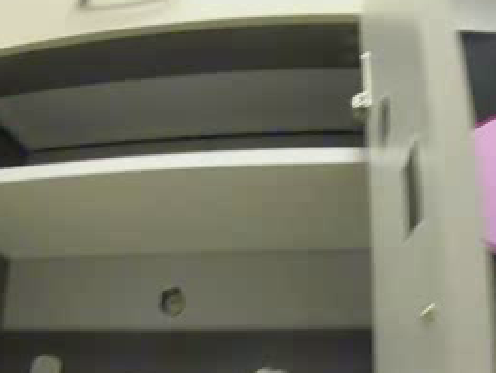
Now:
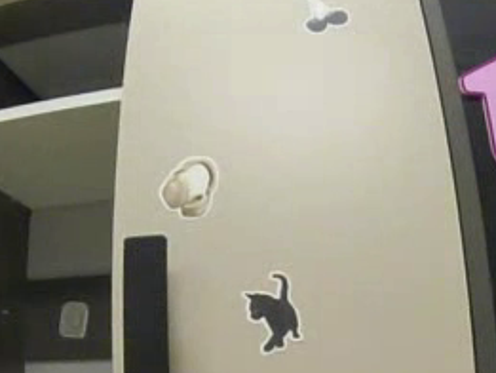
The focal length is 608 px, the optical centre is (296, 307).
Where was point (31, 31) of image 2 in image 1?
[15, 86]
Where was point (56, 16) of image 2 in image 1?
[39, 72]
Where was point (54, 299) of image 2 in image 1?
[26, 352]
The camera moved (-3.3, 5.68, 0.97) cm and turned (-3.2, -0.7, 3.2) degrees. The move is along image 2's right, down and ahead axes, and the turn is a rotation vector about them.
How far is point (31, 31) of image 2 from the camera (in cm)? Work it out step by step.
Match in image 1: (15, 86)
Lens distortion: too large to triangulate
Depth ≈ 59.9 cm
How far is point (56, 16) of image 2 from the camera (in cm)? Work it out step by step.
Match in image 1: (39, 72)
Lens distortion: too large to triangulate
Depth ≈ 57.9 cm
